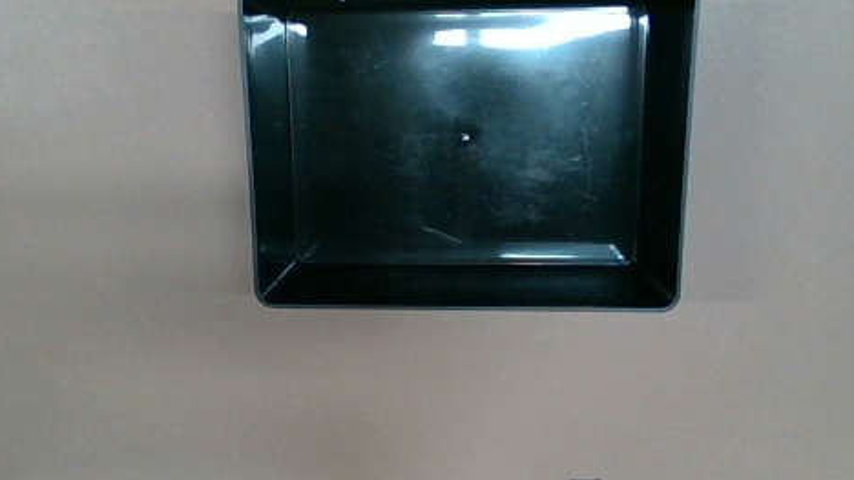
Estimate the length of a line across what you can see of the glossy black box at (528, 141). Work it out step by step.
True size ~ 33.1 cm
Edges: (249, 141), (687, 141)
Apparent size = 687 - 249 = 438 px
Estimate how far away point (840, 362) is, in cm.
61.9
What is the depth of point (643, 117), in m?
0.588
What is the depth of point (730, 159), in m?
0.591
